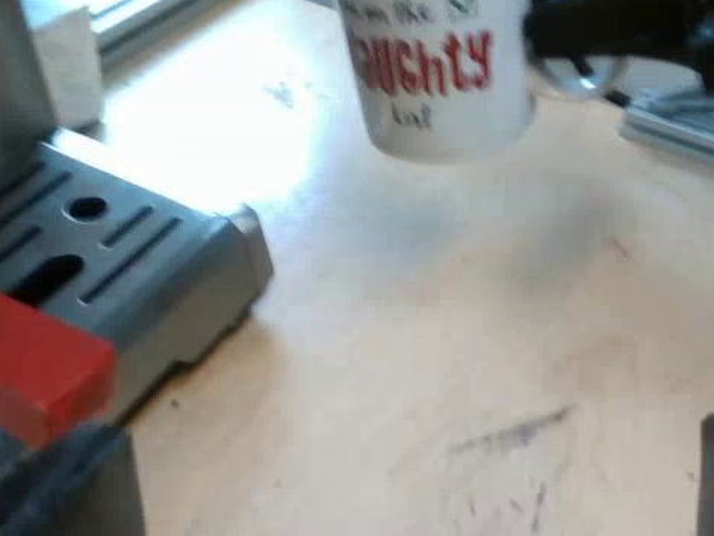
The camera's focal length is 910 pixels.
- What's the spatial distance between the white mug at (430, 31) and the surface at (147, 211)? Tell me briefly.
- Around 16.9cm.
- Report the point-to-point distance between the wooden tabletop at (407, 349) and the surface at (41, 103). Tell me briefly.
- My estimate is 22.3cm.
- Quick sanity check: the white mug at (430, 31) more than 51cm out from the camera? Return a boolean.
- False
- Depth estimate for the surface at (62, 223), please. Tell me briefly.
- That's 43.1cm.
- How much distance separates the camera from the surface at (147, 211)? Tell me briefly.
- 44.3cm, roughly.
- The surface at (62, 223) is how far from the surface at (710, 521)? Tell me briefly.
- The distance is about 36.8cm.
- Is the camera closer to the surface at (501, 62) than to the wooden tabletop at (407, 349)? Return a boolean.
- True
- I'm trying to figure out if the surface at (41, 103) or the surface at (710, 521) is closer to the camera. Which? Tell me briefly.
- the surface at (710, 521)
